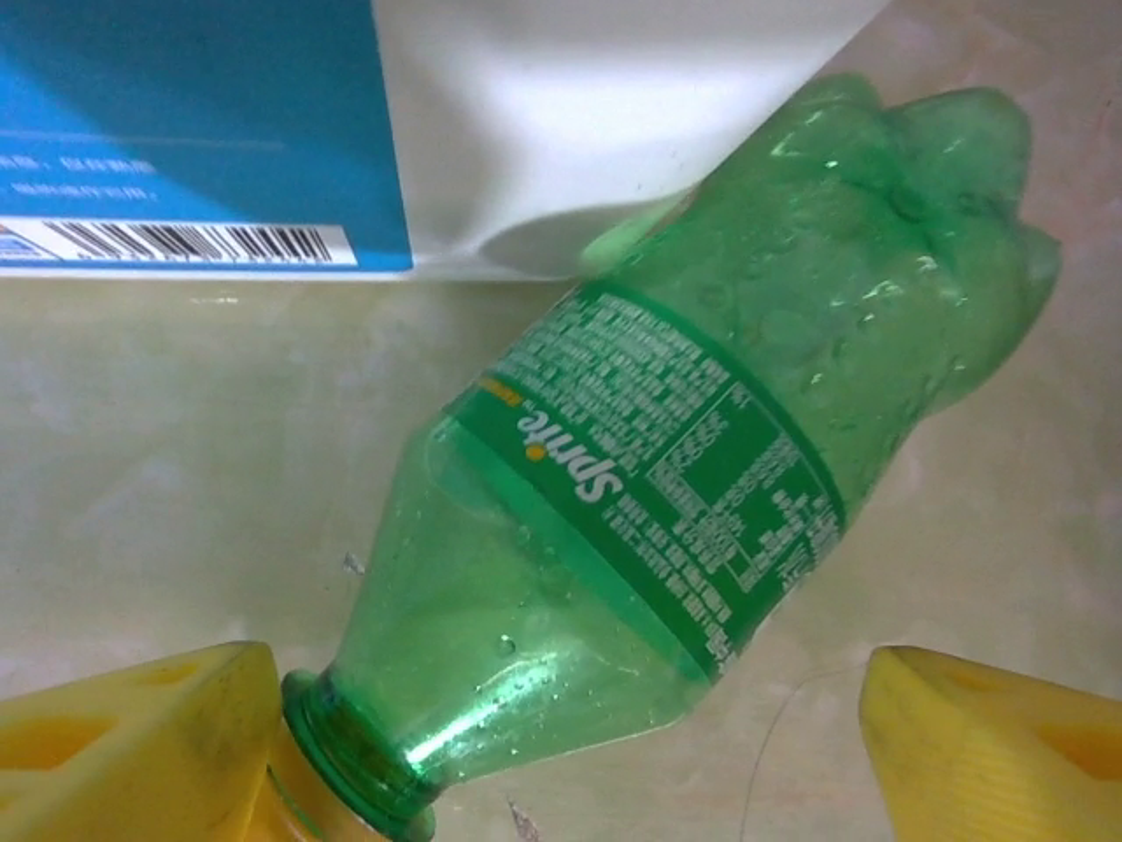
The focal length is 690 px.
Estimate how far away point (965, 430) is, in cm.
16.4
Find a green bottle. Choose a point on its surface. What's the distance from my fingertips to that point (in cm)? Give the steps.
Where the fingertips would meet: pixel (569, 636), depth ≈ 9.5 cm
Green bottle: pixel (598, 525), depth ≈ 8.4 cm
Forward = object depth - fingertip depth = 8.4 - 9.5 = -1.1 cm
Right of the fingertips ≈ 0.3 cm
Down from the fingertips ≈ -1.7 cm
Straight-line distance = sqrt(forward^2 + right^2 + down^2) = sqrt((-1.1)^2 + 0.3^2 + (-1.7)^2) = 2.0 cm
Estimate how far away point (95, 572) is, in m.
0.130
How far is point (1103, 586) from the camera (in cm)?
16.5
